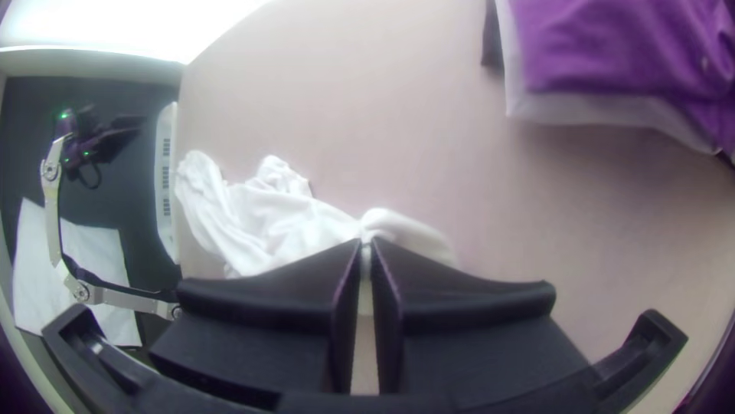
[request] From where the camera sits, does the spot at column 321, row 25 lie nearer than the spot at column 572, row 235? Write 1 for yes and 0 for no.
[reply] 0
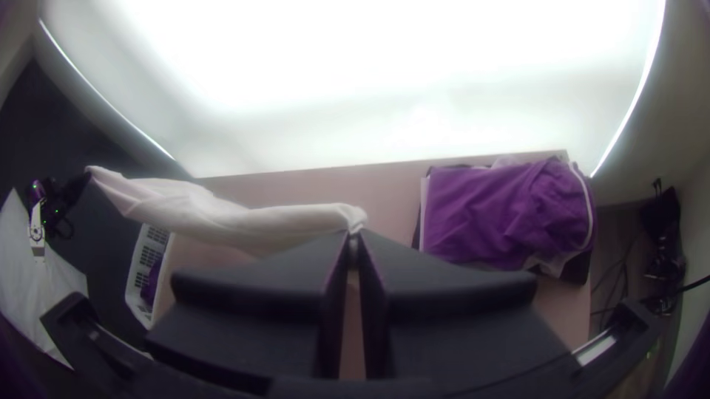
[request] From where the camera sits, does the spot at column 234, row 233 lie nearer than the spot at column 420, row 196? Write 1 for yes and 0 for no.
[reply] 1
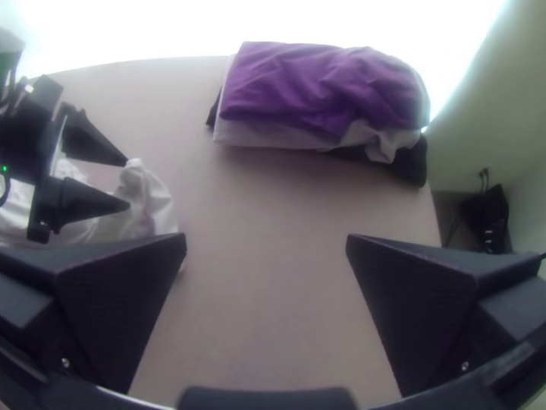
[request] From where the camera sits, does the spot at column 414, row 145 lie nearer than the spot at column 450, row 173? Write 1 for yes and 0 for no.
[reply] 1
